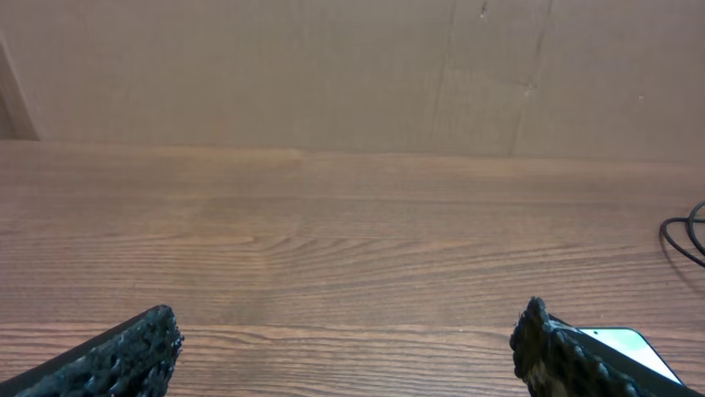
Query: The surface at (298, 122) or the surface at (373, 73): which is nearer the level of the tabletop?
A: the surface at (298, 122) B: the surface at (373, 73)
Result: A
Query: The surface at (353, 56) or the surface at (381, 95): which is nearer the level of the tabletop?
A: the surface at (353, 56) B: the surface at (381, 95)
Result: B
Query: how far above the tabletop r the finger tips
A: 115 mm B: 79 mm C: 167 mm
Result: C
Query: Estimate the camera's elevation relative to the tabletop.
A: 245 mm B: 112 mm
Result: A
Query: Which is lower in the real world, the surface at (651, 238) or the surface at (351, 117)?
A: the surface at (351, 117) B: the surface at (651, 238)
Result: B
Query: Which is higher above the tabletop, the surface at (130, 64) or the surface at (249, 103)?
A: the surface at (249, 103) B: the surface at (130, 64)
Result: B
